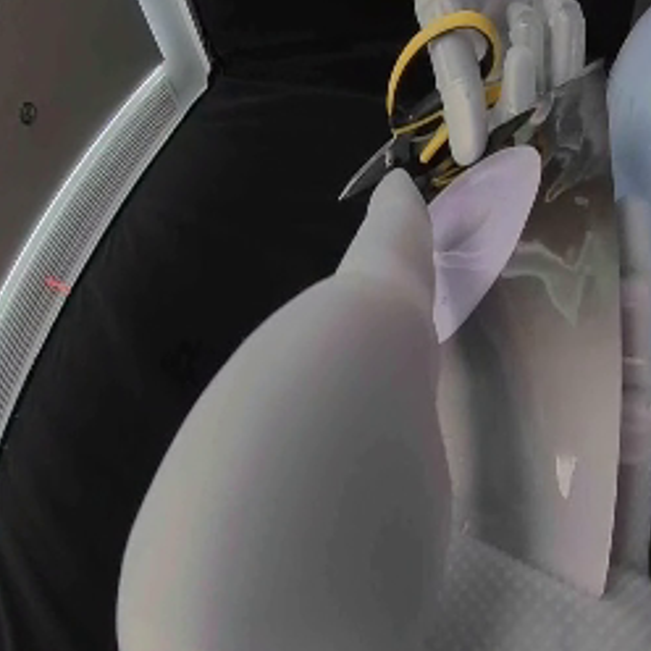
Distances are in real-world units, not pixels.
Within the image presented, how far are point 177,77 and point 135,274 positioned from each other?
32.33 inches

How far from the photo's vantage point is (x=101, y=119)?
3.903 feet

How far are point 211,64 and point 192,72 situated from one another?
0.114 meters

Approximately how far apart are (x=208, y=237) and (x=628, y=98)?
3.569 feet

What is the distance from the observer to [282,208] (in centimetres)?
102.5

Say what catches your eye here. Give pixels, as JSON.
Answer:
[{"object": "scissors", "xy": [471, 19]}, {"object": "packet", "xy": [552, 381]}]

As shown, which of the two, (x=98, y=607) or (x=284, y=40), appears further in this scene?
(x=284, y=40)

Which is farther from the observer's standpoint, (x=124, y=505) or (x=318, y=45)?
(x=318, y=45)

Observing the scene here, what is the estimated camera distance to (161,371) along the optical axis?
0.913m

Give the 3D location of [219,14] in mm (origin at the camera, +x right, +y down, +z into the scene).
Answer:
(-512, -1122, 1353)

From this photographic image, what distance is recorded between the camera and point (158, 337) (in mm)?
967

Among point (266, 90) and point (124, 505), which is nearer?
point (124, 505)

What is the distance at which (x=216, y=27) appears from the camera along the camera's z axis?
1.409 metres

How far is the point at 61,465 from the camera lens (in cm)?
88.1

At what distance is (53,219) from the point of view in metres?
1.113

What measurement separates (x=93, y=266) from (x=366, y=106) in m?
1.120

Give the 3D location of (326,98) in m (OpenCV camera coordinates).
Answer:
(-0.008, -0.669, 1.207)

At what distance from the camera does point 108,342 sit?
1.023 m
